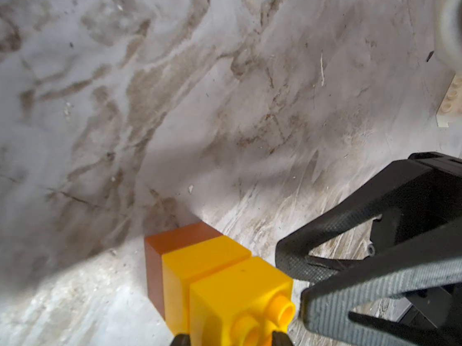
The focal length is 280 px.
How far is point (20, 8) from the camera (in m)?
0.086
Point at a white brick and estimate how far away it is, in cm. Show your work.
Pixel: (452, 101)
Edges: (452, 80), (452, 123)
Size in the image = 123 - 80 = 43 px
Real size ≈ 4.9 cm
Distance from the camera = focal length * real size / size in the image = 280 * 4.9 / 43 = 31.9 cm
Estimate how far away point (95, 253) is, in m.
0.116
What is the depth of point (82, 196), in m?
0.108
